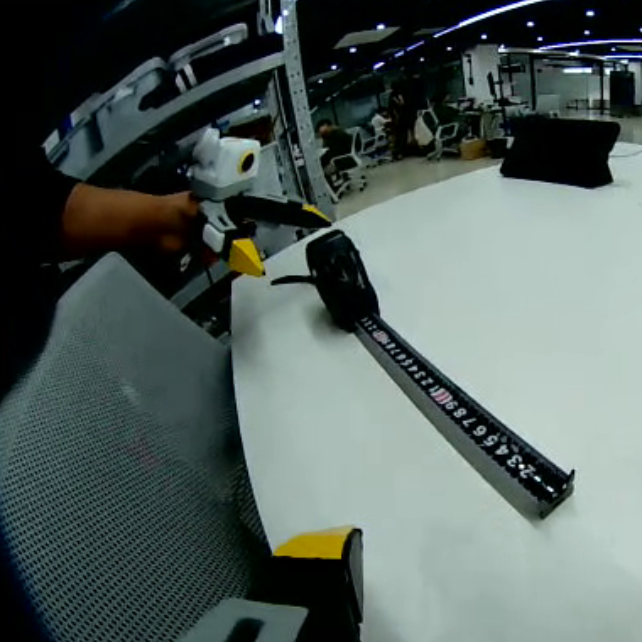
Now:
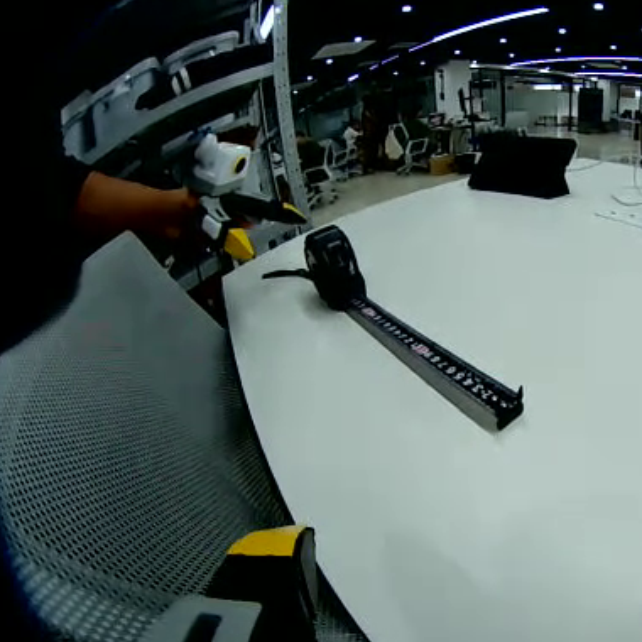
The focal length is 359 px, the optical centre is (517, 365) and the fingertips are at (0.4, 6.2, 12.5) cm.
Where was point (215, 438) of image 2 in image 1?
[210, 478]
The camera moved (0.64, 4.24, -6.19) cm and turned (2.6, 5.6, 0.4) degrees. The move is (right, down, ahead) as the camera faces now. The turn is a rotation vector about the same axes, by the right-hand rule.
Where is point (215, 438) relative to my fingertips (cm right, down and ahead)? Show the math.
Same point in image 1: (210, 478)
Lens distortion: too large to triangulate
Depth by eye ≈ 20.7 cm
Right of the camera ≈ -24.1 cm
Down from the camera ≈ 5.8 cm
From the fingertips = (right, down, depth) − fingertips = (-24.1, 5.8, 20.7) − (0.4, 6.2, 12.5) = (-24.5, -0.4, 8.2) cm
Would the fingertips close on that exact spot? no
